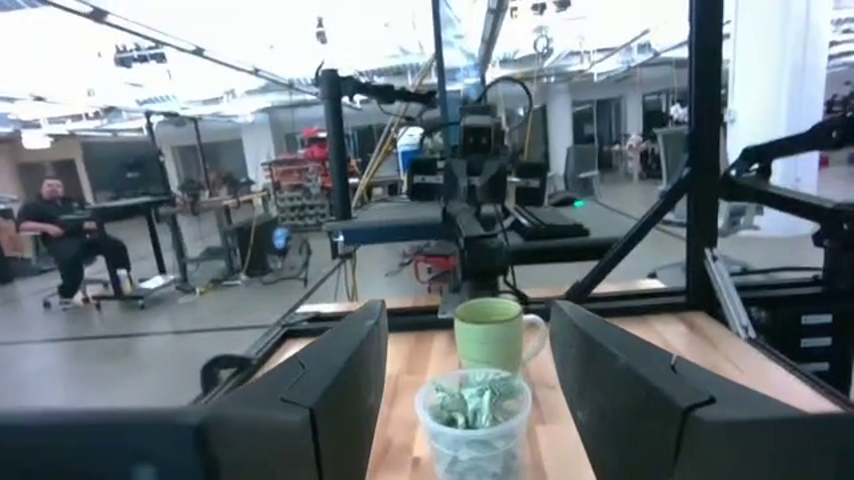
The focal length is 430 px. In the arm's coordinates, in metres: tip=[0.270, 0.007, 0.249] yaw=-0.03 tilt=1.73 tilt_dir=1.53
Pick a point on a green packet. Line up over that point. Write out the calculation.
Green packet: pixel (475, 406)
Spot straight below the gripper: below the picture
Error right in the picture ≈ 0.011 m
Error up in the picture ≈ 0.225 m
Picture right, in the arm's axes = (cos(yaw), sin(yaw)) = (cos(-0.03), sin(-0.03)) = (1.000, -0.030)
Picture up, in the arm's axes = (-sin(yaw), cos(yaw)) = (0.030, 1.000)
Move = error right × picture right + error up × picture up = 0.011 × (1.000, -0.030) + 0.225 × (0.030, 1.000) = (0.018, 0.225) m
New position = tip + move = (0.270, 0.007) + (0.018, 0.225) = (0.288, 0.232) m
Length of the move = √(0.018² + 0.225²) = 0.226 m
Lined up already (within 0.02 m)? 0.226 ≥ 0.02, so no
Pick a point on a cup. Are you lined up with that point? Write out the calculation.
Cup: pixel (497, 354)
Spot straight below the gripper: below the picture
Error right in the picture ≈ 0.042 m
Error up in the picture ≈ 0.319 m
Picture right, in the arm's axes = (cos(yaw), sin(yaw)) = (cos(-0.03), sin(-0.03)) = (1.000, -0.030)
Picture up, in the arm's axes = (-sin(yaw), cos(yaw)) = (0.030, 1.000)
Move = error right × picture right + error up × picture up = 0.042 × (1.000, -0.030) + 0.319 × (0.030, 1.000) = (0.052, 0.318) m
New position = tip + move = (0.270, 0.007) + (0.052, 0.318) = (0.322, 0.325) m
Length of the move = √(0.052² + 0.318²) = 0.322 m
Lined up (within 0.02 m)? 0.322 ≥ 0.02, so no
